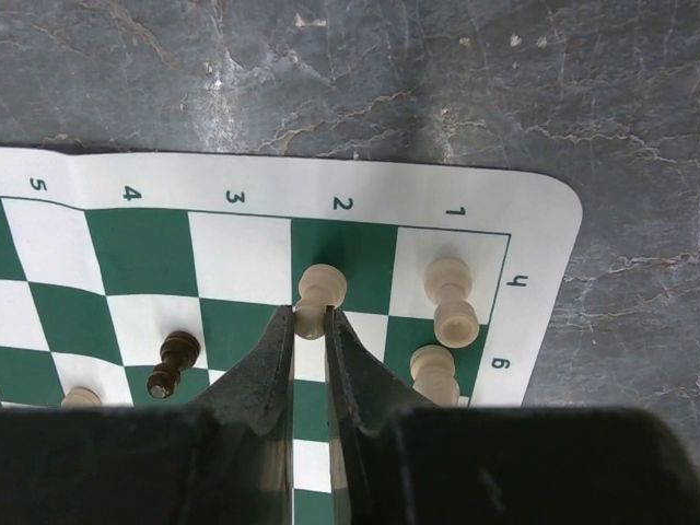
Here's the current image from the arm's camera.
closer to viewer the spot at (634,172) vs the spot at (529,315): The spot at (634,172).
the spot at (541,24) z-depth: 13.2 cm.
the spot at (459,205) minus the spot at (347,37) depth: 2.1 cm.
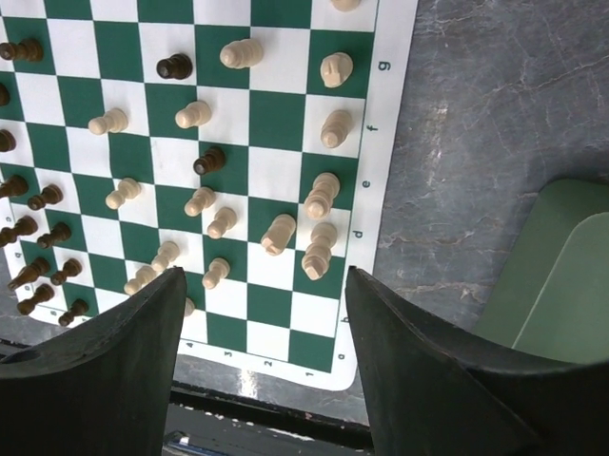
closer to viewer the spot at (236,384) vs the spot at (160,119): The spot at (160,119).
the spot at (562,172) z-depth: 25.1 cm.
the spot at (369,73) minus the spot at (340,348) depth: -8.9 cm.
